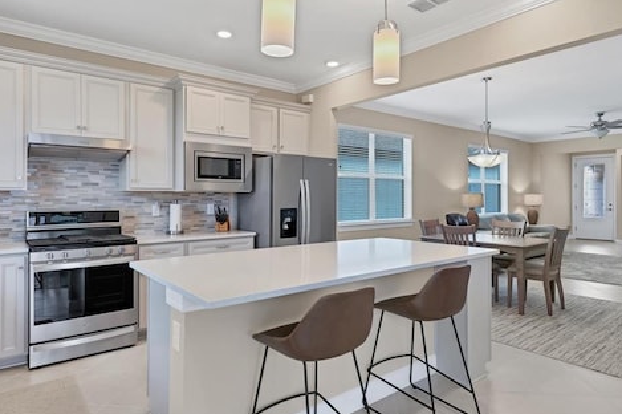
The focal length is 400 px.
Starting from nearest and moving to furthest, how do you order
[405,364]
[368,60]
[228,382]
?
[228,382] → [405,364] → [368,60]

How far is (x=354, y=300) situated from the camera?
67.6 inches

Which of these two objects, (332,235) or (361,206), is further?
(361,206)

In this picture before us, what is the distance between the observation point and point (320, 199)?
4488mm

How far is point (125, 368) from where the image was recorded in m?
3.00

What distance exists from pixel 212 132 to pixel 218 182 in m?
0.50

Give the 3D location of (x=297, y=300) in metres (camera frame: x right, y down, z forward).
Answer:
(-0.07, 0.49, 2.12)

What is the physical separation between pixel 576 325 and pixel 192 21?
449 cm

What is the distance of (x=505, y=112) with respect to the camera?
685 cm

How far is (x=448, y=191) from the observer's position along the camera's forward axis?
24.5 feet

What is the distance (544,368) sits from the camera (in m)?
3.01

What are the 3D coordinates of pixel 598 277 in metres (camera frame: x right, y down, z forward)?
(4.32, 1.06, 6.08)

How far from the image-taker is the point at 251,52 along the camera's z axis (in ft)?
13.0

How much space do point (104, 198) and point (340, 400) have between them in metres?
2.80

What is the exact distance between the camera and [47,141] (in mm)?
3105

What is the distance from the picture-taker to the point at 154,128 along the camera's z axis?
3.79 m

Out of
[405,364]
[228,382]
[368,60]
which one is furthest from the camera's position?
[368,60]

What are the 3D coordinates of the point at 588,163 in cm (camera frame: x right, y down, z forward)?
(704, -110, 1019)

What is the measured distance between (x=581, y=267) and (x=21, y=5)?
8.24 metres

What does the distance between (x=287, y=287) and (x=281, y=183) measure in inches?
100

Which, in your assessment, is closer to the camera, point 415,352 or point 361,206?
point 415,352

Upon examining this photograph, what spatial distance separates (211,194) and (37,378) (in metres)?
2.25

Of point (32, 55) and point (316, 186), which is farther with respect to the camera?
point (316, 186)
